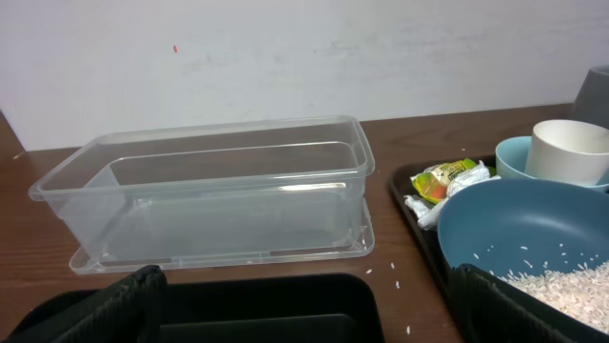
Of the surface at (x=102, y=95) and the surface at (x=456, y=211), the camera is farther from the surface at (x=102, y=95).
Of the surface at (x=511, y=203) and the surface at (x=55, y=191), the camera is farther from the surface at (x=511, y=203).
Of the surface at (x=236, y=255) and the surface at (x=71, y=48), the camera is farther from the surface at (x=71, y=48).
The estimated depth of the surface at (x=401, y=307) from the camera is 27 cm.
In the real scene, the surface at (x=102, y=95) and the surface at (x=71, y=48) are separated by 9 cm, point to point.
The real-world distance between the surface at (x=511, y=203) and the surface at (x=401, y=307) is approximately 17 cm.
